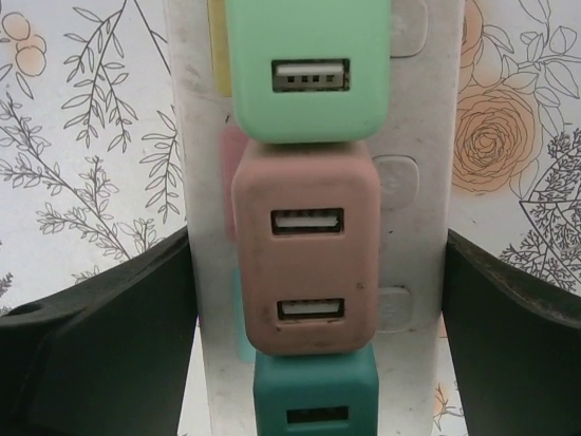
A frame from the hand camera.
The teal end plug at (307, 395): which way does the white socket strip have to move to get there, right or left?
(A) right
(B) left
Answer:
B
With the teal end plug as the fixed target, is the white socket strip moved down or up in the image?
(A) up
(B) down
Answer:
B
